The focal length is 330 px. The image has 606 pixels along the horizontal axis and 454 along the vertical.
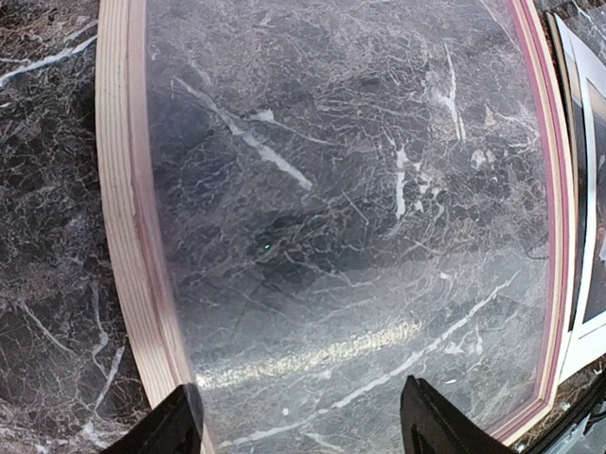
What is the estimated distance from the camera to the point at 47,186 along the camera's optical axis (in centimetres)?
12.1

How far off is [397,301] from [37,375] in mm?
205

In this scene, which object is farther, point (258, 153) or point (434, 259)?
point (434, 259)

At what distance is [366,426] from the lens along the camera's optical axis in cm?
17.8

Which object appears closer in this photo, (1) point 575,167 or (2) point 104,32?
(2) point 104,32

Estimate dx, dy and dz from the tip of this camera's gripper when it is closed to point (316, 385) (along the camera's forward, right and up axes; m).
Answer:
(0.073, 0.010, -0.033)

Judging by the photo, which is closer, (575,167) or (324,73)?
(324,73)

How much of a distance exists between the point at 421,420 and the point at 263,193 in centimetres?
11.5

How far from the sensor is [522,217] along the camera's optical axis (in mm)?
210

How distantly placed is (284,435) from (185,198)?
0.142 meters

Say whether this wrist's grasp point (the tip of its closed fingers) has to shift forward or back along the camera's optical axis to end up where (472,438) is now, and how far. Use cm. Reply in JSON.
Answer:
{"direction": "back", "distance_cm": 3.8}

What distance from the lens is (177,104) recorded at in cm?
13.7

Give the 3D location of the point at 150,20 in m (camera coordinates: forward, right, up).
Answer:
(0.129, -0.073, 0.104)

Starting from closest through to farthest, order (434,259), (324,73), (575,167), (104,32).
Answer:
(104,32) → (324,73) → (434,259) → (575,167)

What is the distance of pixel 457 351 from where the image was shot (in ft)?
0.643

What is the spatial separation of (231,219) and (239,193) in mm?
13

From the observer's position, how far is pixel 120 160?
11.4 centimetres

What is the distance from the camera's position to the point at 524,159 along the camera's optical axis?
0.685 feet

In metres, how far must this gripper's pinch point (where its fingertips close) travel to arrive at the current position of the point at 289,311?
0.067

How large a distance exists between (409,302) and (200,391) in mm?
127

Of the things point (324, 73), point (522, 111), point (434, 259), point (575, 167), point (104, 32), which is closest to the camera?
point (104, 32)

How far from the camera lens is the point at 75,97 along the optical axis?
0.122 m

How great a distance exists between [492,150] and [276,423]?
22.5 centimetres

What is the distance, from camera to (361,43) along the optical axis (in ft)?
0.533

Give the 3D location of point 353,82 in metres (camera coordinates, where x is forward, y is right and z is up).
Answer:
(0.162, 0.032, 0.079)

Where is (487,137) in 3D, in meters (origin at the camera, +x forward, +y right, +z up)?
(0.194, 0.135, 0.063)

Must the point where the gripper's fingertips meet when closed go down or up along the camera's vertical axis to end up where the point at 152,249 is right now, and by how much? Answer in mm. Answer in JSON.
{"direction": "up", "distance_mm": 45}
